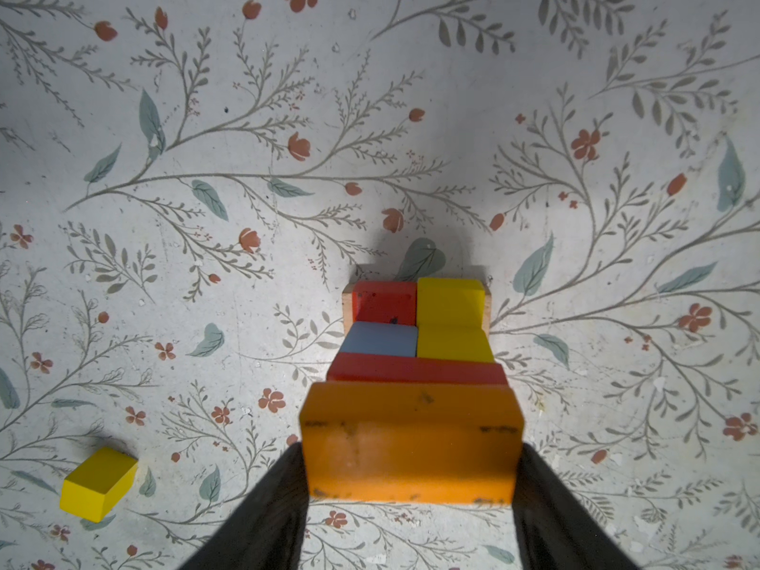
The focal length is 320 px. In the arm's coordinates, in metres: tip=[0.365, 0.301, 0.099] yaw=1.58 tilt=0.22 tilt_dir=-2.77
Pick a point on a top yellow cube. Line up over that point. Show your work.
Top yellow cube: pixel (449, 299)
Going straight down, the gripper lands at: (408, 460)
Error right in the image ≈ 0.013 m
Error up in the image ≈ 0.027 m
Image right, in the arm's axes = (cos(yaw), sin(yaw)) = (cos(1.58), sin(1.58)) = (-0.009, 1.000)
Image up, in the arm's axes = (-sin(yaw), cos(yaw)) = (-1.000, -0.009)
Move = error right × image right + error up × image up = 0.013 × (-0.009, 1.000) + 0.027 × (-1.000, -0.009) = (-0.027, 0.013) m
Goal = tip + move = (0.365, 0.301) + (-0.027, 0.013) = (0.338, 0.314) m
Distance to move = √((-0.027)² + 0.013²) = 0.030 m
Already lined up (within 0.02 m)? 0.030 ≥ 0.02, so no
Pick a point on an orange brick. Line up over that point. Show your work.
Orange brick: pixel (395, 442)
Going straight down, the gripper lands at: (408, 460)
Error right in the image ≈ -0.003 m
Error up in the image ≈ 0.013 m
Image right, in the arm's axes = (cos(yaw), sin(yaw)) = (cos(1.58), sin(1.58)) = (-0.009, 1.000)
Image up, in the arm's axes = (-sin(yaw), cos(yaw)) = (-1.000, -0.009)
Move = error right × image right + error up × image up = -0.003 × (-0.009, 1.000) + 0.013 × (-1.000, -0.009) = (-0.013, -0.003) m
Goal = tip + move = (0.365, 0.301) + (-0.013, -0.003) = (0.352, 0.298) m
Distance to move = √((-0.013)² + (-0.003)²) = 0.013 m
Already lined up (within 0.02 m)? 0.013 < 0.02, so yes
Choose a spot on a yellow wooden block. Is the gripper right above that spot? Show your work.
Yellow wooden block: pixel (97, 483)
Going straight down, the gripper lands at: (408, 460)
Error right in the image ≈ -0.197 m
Error up in the image ≈ -0.093 m
Image right, in the arm's axes = (cos(yaw), sin(yaw)) = (cos(1.58), sin(1.58)) = (-0.009, 1.000)
Image up, in the arm's axes = (-sin(yaw), cos(yaw)) = (-1.000, -0.009)
Move = error right × image right + error up × image up = -0.197 × (-0.009, 1.000) + (-0.093) × (-1.000, -0.009) = (0.095, -0.196) m
Goal = tip + move = (0.365, 0.301) + (0.095, -0.196) = (0.460, 0.105) m
Distance to move = √(0.095² + (-0.196)²) = 0.218 m
Lined up (within 0.02 m)? 0.218 ≥ 0.02, so no
